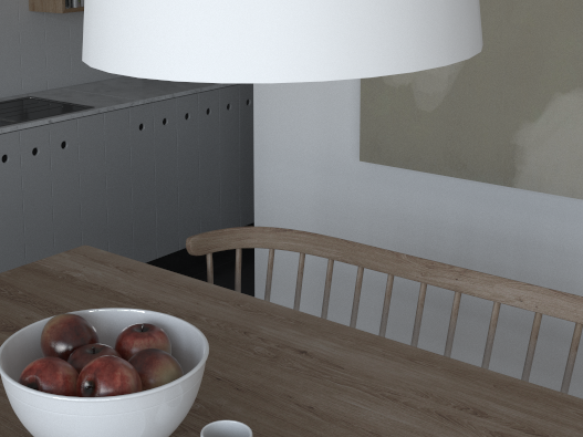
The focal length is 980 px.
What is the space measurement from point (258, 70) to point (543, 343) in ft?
7.21

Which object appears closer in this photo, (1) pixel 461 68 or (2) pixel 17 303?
(2) pixel 17 303

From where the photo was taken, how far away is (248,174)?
507 cm

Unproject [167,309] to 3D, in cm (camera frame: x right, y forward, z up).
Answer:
(-26, 204, -19)

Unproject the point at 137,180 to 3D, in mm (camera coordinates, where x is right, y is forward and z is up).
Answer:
(-697, 4422, 167)

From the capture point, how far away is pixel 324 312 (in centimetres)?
231

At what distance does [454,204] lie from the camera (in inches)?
117

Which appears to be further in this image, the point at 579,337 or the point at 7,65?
the point at 7,65

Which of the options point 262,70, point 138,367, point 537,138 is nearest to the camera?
point 262,70

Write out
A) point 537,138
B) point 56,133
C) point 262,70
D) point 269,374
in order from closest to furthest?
point 262,70 → point 269,374 → point 537,138 → point 56,133

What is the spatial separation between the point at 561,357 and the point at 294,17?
7.26 feet

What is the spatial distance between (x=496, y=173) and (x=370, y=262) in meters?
0.72

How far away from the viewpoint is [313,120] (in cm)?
321

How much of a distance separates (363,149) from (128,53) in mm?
2136

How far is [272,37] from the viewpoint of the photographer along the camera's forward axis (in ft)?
2.93

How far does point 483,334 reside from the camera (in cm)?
303

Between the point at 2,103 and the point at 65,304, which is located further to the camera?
the point at 2,103

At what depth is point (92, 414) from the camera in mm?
1333

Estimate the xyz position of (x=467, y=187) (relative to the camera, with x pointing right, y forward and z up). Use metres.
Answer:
(0.51, 2.94, 0.09)

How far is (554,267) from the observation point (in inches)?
112

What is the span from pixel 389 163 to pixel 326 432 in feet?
4.98

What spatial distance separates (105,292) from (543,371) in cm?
140

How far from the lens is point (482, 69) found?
9.01ft
